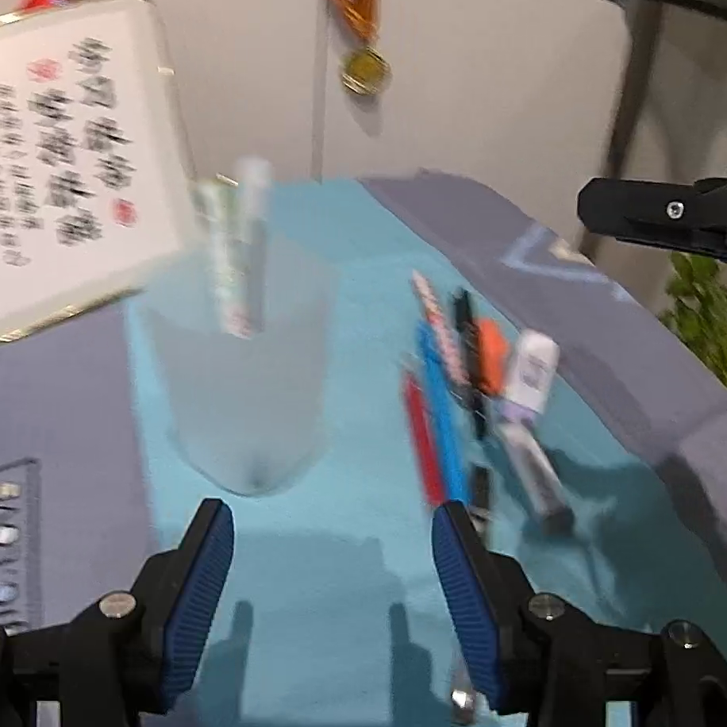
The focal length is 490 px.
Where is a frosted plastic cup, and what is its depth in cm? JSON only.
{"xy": [246, 402], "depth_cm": 17.5}
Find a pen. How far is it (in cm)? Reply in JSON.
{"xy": [466, 327], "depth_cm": 31.1}
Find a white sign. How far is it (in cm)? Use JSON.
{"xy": [51, 148], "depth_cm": 26.8}
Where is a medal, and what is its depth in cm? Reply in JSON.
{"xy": [365, 73], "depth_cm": 54.9}
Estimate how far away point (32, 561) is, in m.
0.181
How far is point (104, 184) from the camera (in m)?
0.297
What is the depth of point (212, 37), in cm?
47.8
